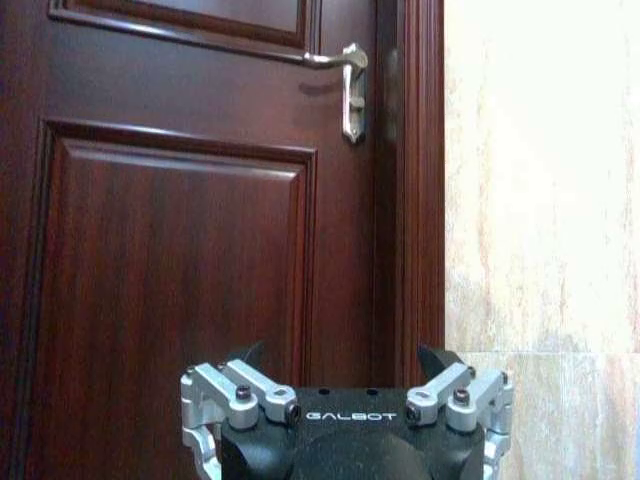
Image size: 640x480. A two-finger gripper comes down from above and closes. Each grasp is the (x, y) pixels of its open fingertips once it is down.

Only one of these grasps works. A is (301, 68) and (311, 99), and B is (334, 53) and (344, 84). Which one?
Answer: B

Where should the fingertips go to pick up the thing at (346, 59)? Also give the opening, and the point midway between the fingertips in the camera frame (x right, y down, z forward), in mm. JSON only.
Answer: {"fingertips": [[323, 52], [341, 88]], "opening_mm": 57, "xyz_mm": [12, -238, 601]}

